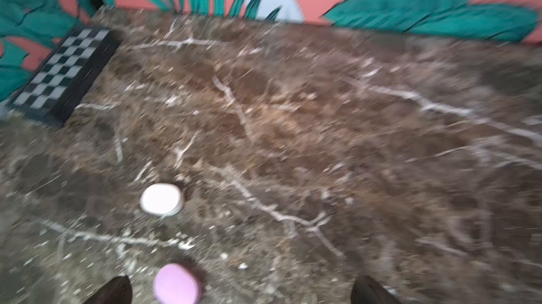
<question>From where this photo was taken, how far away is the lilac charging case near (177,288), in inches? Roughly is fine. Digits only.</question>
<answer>11</answer>
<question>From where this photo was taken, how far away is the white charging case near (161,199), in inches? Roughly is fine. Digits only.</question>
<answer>13</answer>
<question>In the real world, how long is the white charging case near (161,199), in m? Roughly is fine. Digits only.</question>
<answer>0.07</answer>
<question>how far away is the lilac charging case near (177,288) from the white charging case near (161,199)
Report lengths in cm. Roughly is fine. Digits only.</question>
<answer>11</answer>
